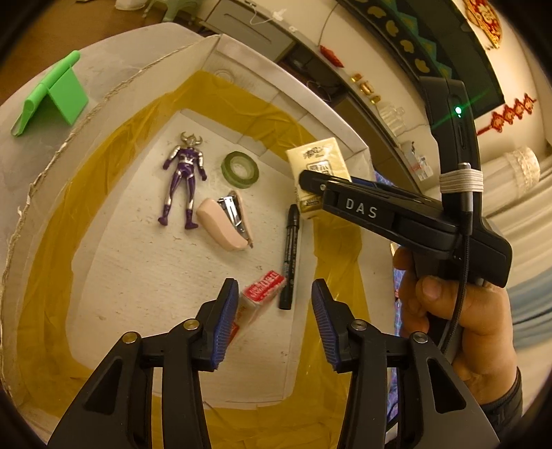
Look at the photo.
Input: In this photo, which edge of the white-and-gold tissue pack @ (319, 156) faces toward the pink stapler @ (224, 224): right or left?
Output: Left.
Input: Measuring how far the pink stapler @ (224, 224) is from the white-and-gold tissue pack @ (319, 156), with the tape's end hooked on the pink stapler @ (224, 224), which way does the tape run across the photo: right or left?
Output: Right.
